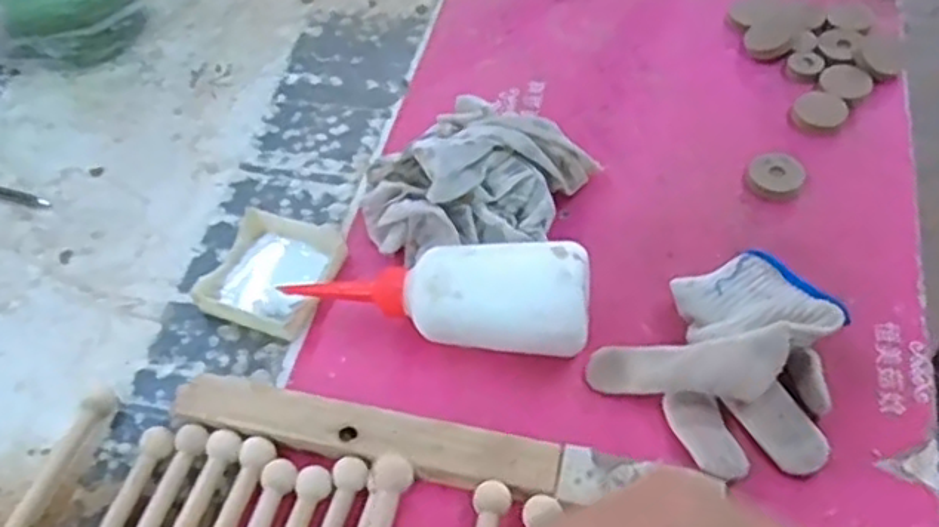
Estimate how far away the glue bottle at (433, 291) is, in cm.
49.5
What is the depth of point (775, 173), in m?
0.56
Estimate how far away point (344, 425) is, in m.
0.45
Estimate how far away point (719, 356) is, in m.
0.44
